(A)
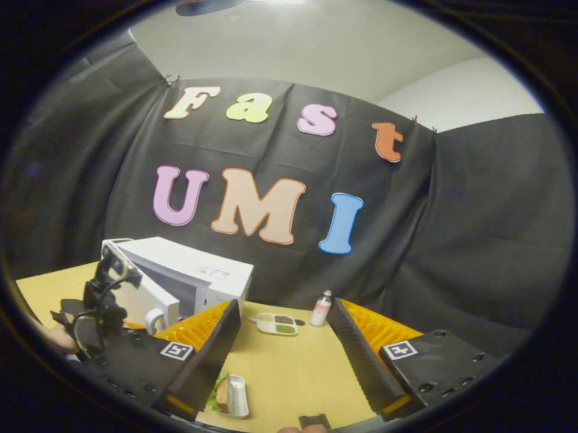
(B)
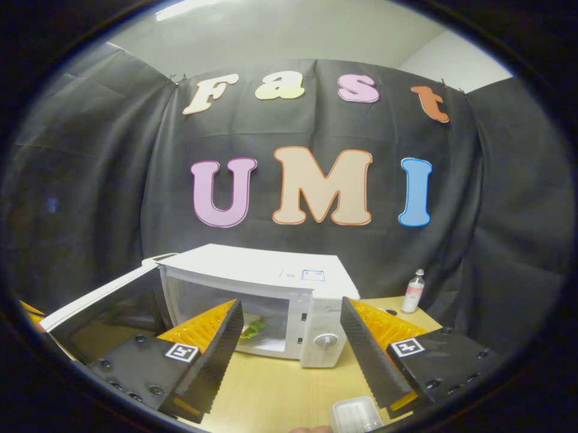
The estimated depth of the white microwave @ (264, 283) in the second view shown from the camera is 324 millimetres.
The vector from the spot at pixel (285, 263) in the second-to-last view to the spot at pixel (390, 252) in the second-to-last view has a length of 564 millimetres.
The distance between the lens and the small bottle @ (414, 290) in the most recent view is 529 millimetres.
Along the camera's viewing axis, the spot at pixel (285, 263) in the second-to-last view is 839 millimetres out.
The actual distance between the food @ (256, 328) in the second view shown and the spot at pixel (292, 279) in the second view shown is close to 207 millimetres.
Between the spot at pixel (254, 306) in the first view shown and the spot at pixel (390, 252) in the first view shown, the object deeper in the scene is the spot at pixel (390, 252) in the first view shown.
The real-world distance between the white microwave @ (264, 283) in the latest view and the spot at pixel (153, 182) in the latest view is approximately 809 millimetres.
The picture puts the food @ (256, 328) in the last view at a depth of 403 millimetres.
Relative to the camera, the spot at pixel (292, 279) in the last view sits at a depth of 354 millimetres.
